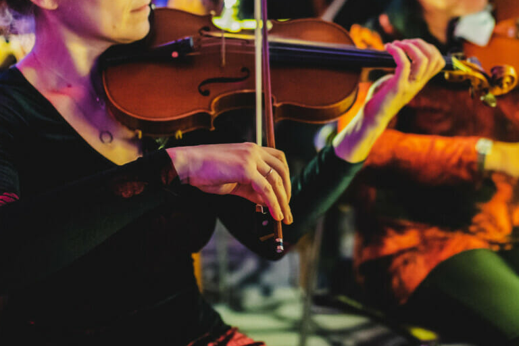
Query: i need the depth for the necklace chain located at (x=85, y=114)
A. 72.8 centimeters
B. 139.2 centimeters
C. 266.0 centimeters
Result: B
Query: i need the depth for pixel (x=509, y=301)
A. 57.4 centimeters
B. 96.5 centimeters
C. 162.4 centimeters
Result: C
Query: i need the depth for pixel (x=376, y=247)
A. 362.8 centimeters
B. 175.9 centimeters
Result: B
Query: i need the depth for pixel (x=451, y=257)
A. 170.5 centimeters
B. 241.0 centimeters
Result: A
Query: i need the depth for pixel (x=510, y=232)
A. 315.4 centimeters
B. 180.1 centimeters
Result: B
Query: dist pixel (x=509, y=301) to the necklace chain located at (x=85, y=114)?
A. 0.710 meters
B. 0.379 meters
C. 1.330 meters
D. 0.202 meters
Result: A
